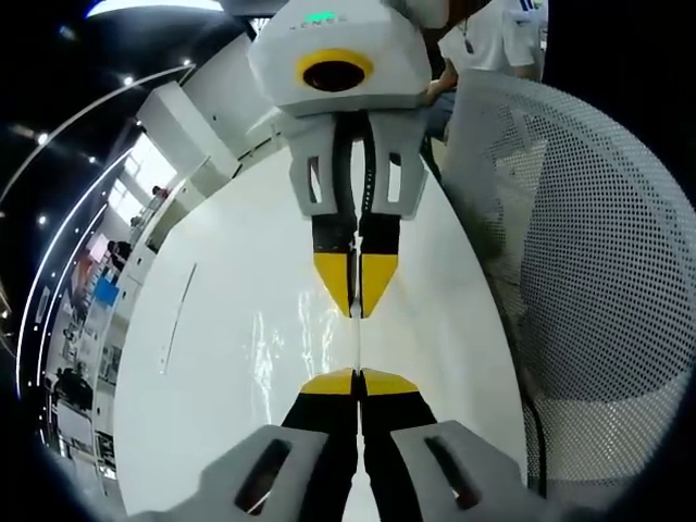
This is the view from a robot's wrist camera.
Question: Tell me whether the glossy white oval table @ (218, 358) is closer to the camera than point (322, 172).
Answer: no

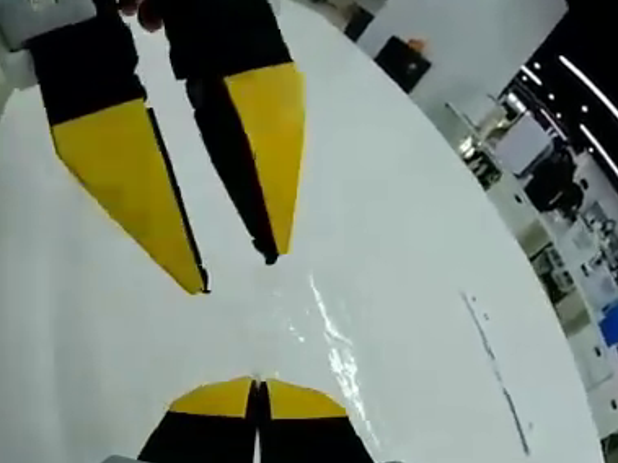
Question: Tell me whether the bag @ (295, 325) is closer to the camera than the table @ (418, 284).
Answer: yes

